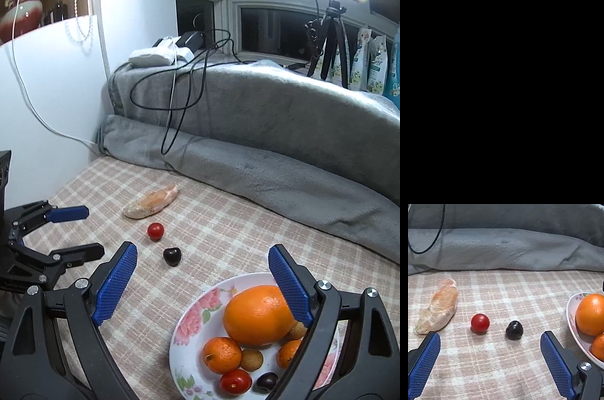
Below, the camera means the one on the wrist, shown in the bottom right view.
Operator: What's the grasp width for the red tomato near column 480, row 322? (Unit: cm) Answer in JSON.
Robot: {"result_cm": 2.5}
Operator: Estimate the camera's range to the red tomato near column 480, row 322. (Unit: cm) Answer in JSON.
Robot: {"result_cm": 20.7}
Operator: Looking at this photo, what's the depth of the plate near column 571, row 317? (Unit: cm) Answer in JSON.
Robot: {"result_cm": 22.7}
